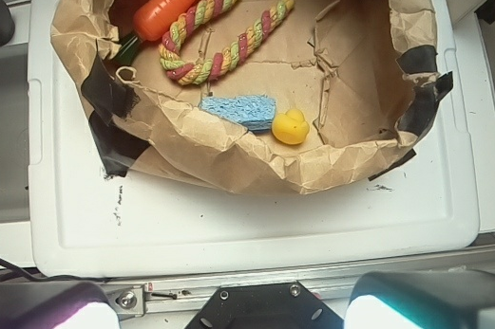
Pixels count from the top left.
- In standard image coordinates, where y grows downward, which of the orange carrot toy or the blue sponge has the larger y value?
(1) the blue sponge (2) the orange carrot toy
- (1)
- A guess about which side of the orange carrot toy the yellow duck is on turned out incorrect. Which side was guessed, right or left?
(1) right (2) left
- (2)
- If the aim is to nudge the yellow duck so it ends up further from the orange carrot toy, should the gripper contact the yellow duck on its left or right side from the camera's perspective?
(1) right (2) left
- (2)
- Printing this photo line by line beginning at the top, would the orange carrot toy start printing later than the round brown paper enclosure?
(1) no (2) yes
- (1)
